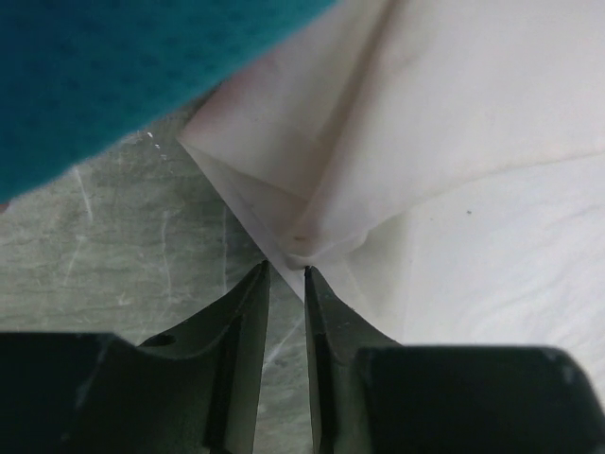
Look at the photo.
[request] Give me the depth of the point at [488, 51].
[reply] Around 13.1 cm.
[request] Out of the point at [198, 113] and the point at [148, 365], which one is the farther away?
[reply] The point at [198, 113].
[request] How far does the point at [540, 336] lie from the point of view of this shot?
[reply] Around 24.7 cm.
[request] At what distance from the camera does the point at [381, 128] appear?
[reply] Around 13.6 cm.
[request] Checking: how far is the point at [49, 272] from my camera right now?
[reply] Around 13.7 cm.
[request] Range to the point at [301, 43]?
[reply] Around 11.5 cm.
